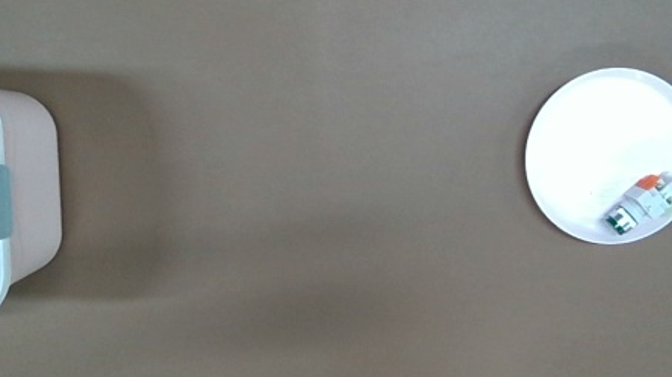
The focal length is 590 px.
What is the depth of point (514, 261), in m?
0.643
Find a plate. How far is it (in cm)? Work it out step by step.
Position in the image: (615, 127)
Opposite edges: (614, 68), (614, 243)
Apparent size = 243 − 68 = 175 px
Physical size ≈ 18.4 cm
Depth = focal length × physical size / apparent size = 590 × 18.4 / 175 = 62.0 cm
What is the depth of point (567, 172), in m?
0.623
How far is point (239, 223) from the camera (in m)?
0.647
